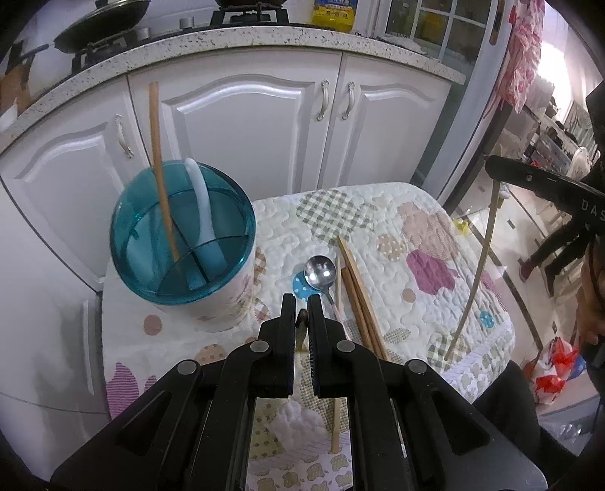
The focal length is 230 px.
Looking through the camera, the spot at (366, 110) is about 53.3 centimeters away.
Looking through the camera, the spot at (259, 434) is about 17.3 centimeters away.
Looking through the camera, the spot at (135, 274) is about 14.7 centimeters away.
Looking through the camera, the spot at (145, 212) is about 18.0 centimeters away.
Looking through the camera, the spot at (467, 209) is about 116.7 centimeters away.
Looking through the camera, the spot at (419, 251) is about 32.8 centimeters away.
